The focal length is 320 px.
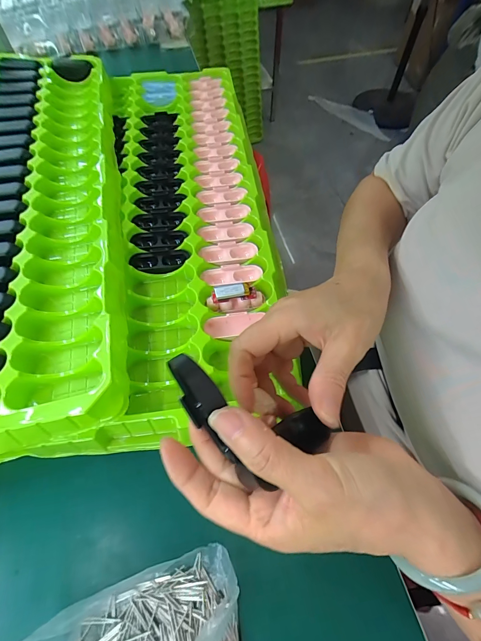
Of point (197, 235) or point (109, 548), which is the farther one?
point (197, 235)

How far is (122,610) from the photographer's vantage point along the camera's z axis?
21.2 cm

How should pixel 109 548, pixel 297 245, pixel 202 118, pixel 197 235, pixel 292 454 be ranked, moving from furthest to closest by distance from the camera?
pixel 297 245, pixel 202 118, pixel 197 235, pixel 109 548, pixel 292 454

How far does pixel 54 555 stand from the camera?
23.1 centimetres

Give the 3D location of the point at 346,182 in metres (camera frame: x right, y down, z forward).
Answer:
(0.535, -0.693, 1.604)

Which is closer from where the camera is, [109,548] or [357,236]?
[109,548]

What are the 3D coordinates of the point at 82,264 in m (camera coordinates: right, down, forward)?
(-0.162, -0.057, 0.327)

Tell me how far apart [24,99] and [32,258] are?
0.296 metres

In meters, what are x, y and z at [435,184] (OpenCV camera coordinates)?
(0.169, -0.117, 0.275)

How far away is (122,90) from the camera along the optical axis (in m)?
0.534

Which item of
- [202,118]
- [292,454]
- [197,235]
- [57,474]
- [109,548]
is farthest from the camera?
[202,118]

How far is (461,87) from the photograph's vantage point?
10.01 inches

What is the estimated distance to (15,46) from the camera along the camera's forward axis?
0.581 m

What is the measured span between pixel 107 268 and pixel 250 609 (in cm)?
29.0

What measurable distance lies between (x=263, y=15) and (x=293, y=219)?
913 millimetres

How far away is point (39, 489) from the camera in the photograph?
0.252 metres

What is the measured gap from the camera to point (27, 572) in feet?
0.737

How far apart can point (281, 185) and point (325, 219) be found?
26.6 centimetres

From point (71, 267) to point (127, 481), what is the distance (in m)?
0.214

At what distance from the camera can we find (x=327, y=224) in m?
1.462

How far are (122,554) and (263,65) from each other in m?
2.068

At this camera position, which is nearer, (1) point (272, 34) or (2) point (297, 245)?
(2) point (297, 245)

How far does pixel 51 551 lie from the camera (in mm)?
232
